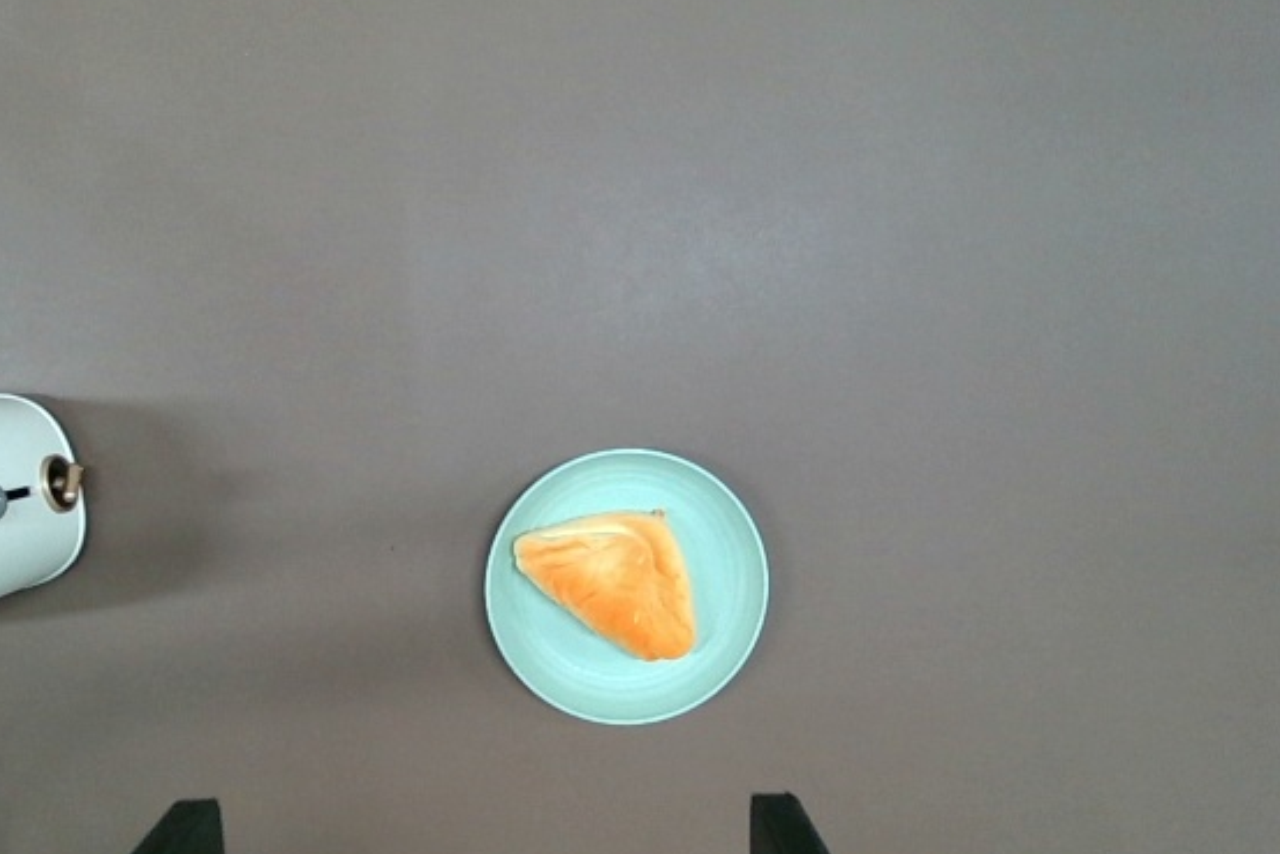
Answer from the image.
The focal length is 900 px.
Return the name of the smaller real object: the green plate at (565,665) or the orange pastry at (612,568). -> the orange pastry
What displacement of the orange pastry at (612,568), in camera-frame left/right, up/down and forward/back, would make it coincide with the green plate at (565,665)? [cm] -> 3.1cm to the left, 7.4cm down, 3.9cm forward
